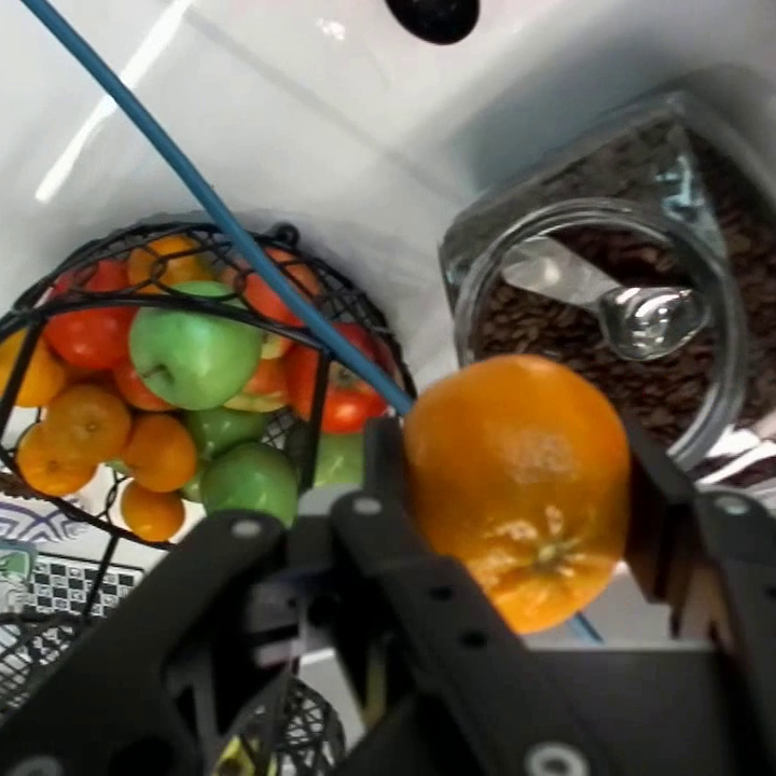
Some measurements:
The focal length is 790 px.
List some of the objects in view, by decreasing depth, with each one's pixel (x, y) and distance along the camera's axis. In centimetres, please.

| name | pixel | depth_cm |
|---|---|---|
| green apple | [340, 458] | 58.5 |
| green apple | [213, 431] | 57.0 |
| green apple | [249, 475] | 56.1 |
| red tomato | [128, 382] | 52.3 |
| red tomato | [97, 338] | 49.3 |
| red tomato | [350, 401] | 48.5 |
| green apple | [189, 359] | 42.2 |
| metal scoop | [638, 323] | 39.0 |

